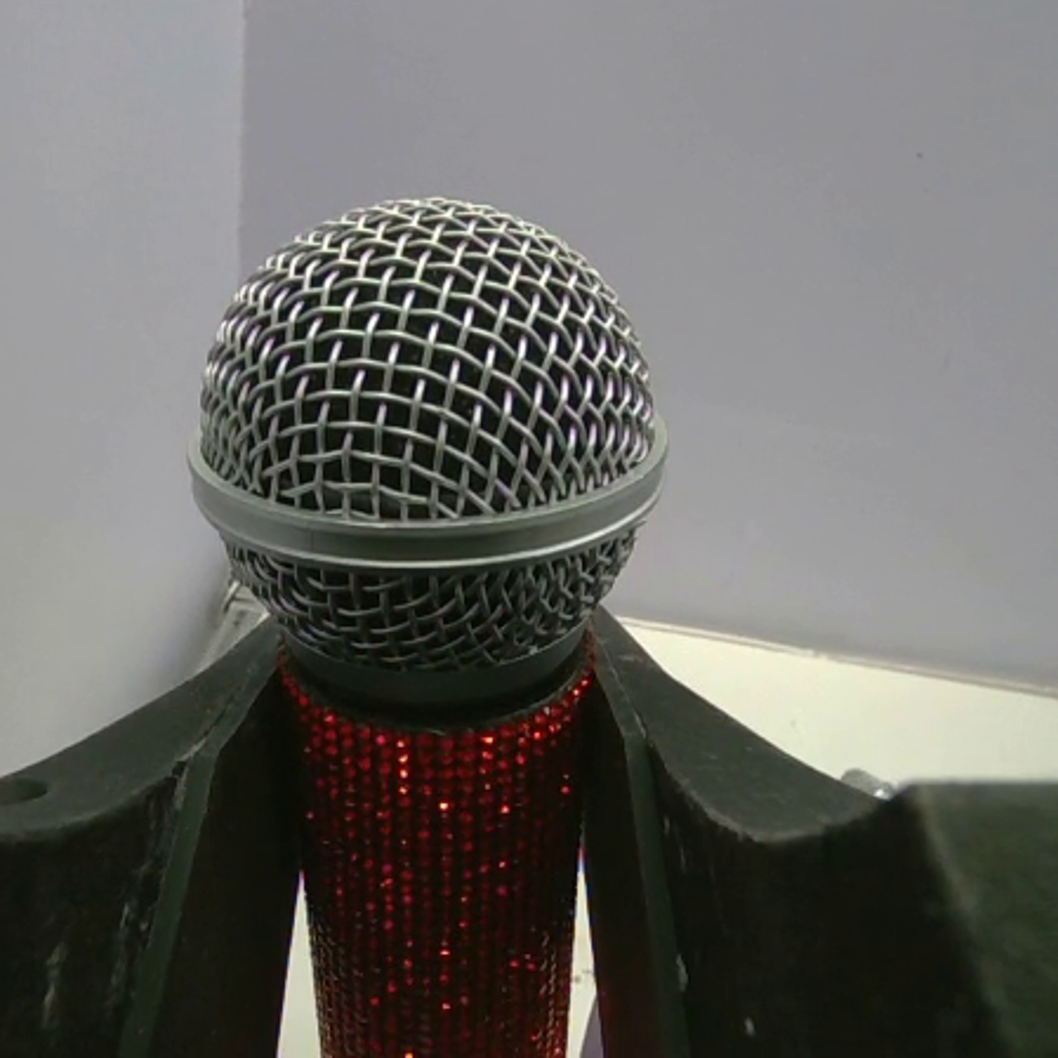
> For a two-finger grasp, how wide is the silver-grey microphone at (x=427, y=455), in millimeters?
48
